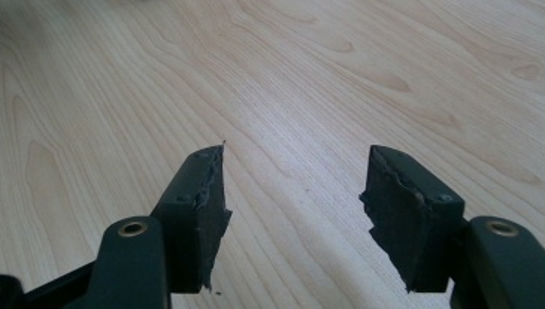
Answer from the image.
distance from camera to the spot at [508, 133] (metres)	0.179
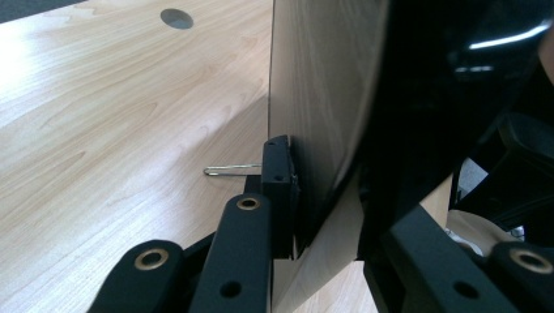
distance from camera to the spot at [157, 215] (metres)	0.274
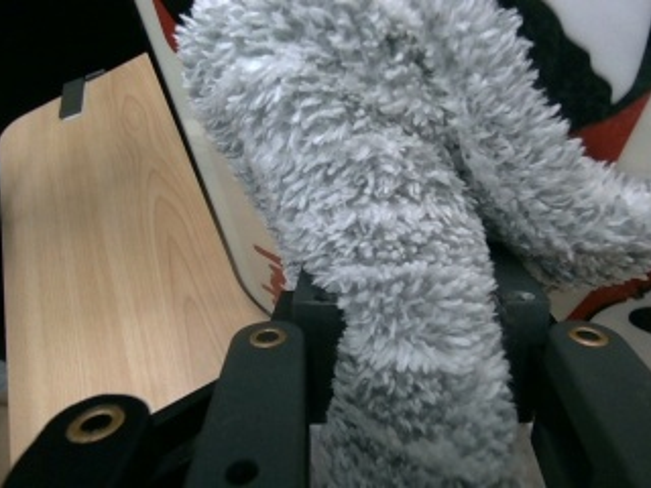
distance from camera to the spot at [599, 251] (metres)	0.074
